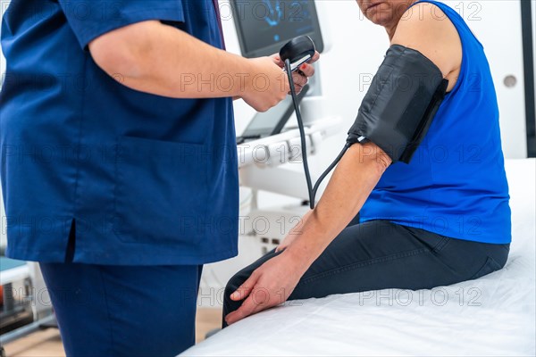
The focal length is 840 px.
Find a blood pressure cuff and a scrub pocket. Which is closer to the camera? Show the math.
Blood pressure cuff: at (399, 103), depth ~ 160.4 cm
Scrub pocket: at (160, 192), depth ~ 138.0 cm
Depths: 138.0 < 160.4
Closer: scrub pocket
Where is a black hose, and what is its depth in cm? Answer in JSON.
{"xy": [305, 146], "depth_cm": 161.0}
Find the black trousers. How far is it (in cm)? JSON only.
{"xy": [386, 262], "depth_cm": 168.8}
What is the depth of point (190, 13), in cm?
140.2
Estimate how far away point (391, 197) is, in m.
1.782
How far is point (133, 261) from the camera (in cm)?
135.4
